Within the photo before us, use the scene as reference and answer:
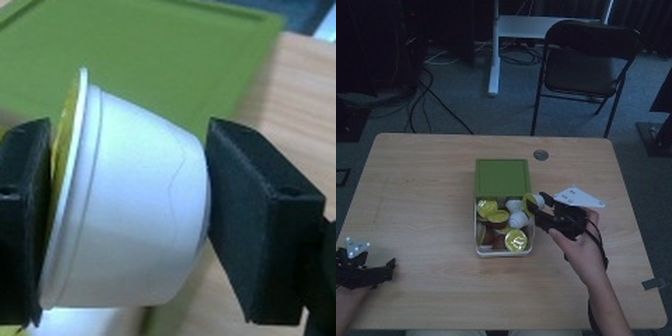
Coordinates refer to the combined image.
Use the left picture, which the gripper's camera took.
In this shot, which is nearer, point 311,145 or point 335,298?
point 335,298

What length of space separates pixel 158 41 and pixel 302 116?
19.6 cm

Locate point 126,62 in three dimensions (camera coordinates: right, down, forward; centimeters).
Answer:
(-1.9, -4.7, 20.4)

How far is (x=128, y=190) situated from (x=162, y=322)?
0.435 ft

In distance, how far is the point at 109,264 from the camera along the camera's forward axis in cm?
8.3

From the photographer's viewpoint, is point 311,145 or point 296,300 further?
point 311,145

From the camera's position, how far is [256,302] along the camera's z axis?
3.22 inches

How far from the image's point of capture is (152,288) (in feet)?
0.296

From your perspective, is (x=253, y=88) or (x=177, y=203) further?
(x=253, y=88)

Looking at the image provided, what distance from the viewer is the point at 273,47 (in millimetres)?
222

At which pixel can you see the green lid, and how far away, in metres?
(132, 43), 0.217 metres

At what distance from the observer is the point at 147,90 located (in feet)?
0.623

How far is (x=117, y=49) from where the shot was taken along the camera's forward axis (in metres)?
0.212

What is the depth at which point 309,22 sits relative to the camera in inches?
63.63

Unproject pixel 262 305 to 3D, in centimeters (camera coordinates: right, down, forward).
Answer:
(1.5, 2.2, 8.2)

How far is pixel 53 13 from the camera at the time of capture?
236 millimetres

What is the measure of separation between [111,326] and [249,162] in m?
0.076
